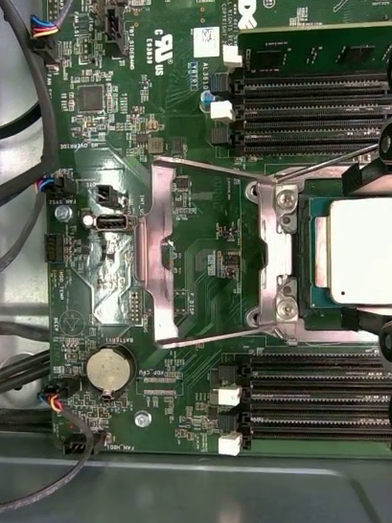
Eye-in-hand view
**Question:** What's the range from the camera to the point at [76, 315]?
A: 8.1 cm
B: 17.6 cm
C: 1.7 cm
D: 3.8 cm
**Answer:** B

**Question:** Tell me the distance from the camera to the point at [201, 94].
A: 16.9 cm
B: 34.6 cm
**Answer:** A

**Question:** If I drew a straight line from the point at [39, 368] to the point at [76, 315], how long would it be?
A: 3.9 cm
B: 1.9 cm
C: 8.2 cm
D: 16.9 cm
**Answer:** A

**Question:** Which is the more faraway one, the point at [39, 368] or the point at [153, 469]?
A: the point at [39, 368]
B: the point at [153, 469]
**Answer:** A

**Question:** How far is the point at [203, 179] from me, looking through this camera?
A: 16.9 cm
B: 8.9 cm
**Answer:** A

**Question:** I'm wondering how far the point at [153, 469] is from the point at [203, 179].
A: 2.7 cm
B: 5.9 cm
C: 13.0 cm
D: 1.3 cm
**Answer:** C

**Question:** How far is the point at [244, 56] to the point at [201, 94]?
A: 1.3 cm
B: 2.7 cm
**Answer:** B

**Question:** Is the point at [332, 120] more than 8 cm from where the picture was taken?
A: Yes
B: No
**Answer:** A

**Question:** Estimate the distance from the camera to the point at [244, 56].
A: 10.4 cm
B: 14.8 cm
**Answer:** B

